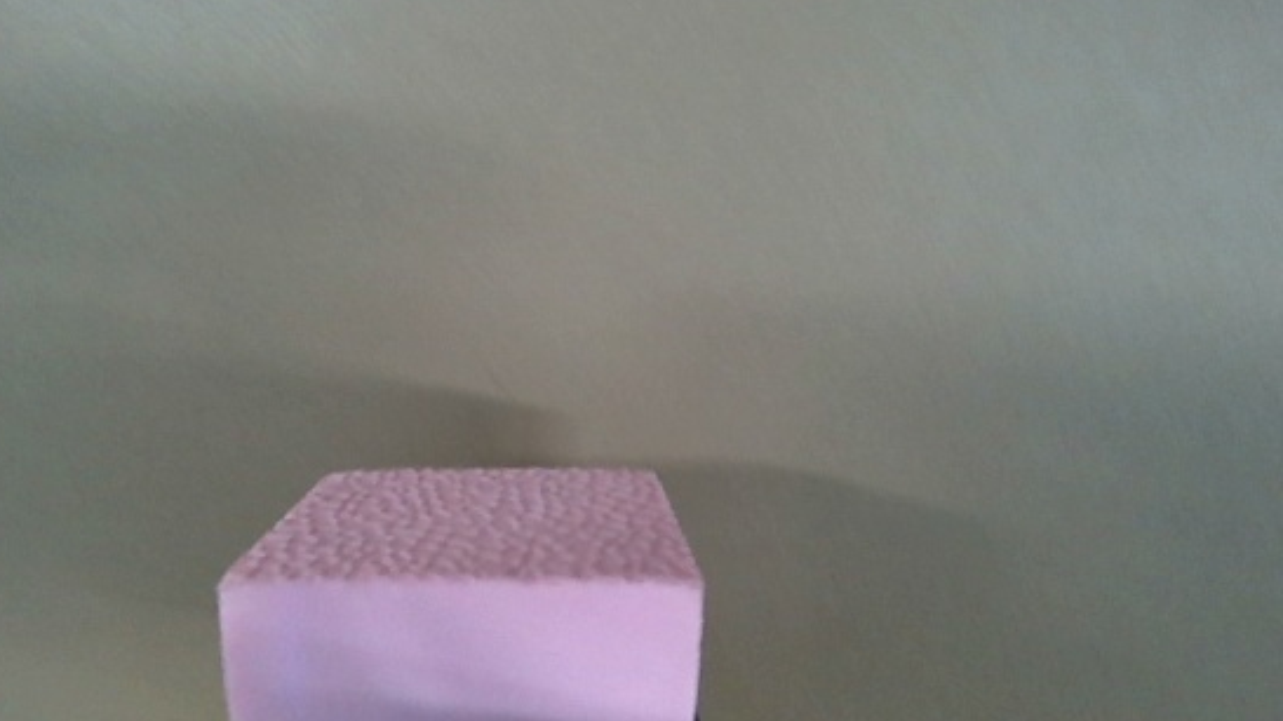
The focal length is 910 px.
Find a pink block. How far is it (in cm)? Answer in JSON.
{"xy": [461, 647], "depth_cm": 11.3}
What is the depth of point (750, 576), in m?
0.220
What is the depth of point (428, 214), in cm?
20.8
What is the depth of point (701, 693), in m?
0.230
